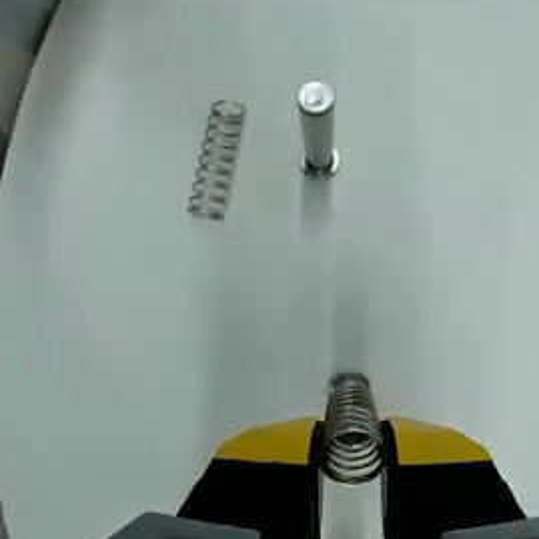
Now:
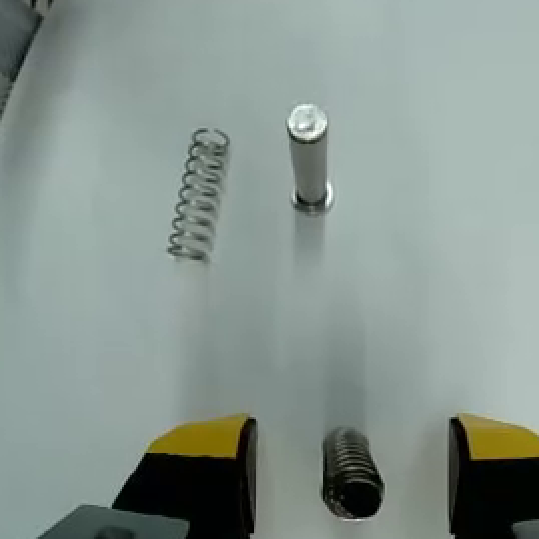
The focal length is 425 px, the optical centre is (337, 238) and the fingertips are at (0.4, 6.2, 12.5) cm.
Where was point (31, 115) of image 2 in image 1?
[52, 90]
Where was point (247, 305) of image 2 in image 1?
[259, 261]
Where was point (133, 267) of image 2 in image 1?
[153, 226]
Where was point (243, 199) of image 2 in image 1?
[256, 163]
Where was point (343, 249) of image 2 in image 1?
[349, 211]
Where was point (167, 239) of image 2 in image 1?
[186, 200]
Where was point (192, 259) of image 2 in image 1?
[210, 218]
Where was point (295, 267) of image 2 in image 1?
[304, 226]
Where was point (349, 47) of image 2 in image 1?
[357, 23]
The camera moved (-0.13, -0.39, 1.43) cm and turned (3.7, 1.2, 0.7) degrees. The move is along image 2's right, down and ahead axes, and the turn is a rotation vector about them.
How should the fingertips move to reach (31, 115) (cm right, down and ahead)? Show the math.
Same point in image 1: (52, 90)
Lens distortion: too large to triangulate
Estimated depth ≈ 18.1 cm
Right of the camera ≈ -16.7 cm
Down from the camera ≈ -6.7 cm
Offset = (right, down, depth) − fingertips = (-16.7, -6.7, 18.1) − (0.4, 6.2, 12.5) = (-17.1, -12.9, 5.6) cm
Between the fingers? no
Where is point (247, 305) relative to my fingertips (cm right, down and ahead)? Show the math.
Same point in image 1: (259, 261)
Lens distortion: too large to triangulate
Estimated depth ≈ 15.7 cm
Right of the camera = (x − centre x) × depth / focal length = (247 − 337) × 15.7 / 425 = -3.3 cm
Down from the camera = (y − centre y) × depth / focal length = (305 − 238) × 15.7 / 425 = 2.5 cm
Offset = (right, down, depth) − fingertips = (-3.3, 2.5, 15.7) − (0.4, 6.2, 12.5) = (-3.7, -3.7, 3.2) cm
Between the fingers? no
